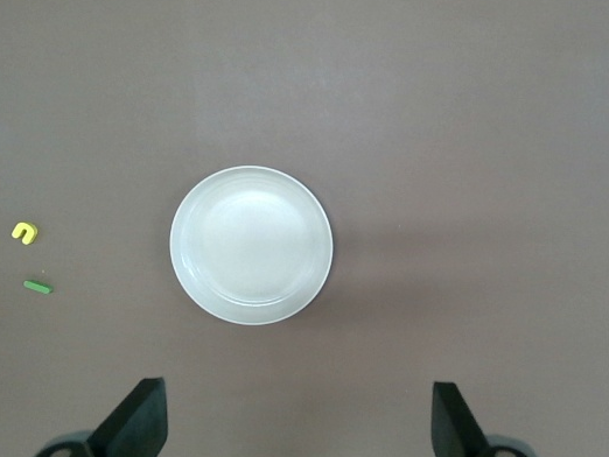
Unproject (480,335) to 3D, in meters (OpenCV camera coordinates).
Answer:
(0.232, 0.141, 0.583)

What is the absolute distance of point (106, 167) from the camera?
0.571 meters

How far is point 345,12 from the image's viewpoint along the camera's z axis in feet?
1.734

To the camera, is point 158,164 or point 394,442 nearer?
point 158,164

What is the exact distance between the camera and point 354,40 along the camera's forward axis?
533 mm

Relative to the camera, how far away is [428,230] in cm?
56.5

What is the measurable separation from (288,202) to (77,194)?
0.264m

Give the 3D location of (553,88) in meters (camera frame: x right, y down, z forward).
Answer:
(0.305, -0.172, 0.530)

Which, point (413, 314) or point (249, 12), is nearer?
point (249, 12)

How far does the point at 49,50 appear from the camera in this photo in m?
0.551

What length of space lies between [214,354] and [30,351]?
24.2 cm

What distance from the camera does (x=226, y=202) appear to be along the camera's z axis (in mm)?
569

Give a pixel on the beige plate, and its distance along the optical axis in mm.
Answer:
[252, 245], 577 mm

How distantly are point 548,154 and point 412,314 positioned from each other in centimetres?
26.6

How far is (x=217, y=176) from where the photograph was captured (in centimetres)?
54.8

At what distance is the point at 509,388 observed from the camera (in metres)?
0.592

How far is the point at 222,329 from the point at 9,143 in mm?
347
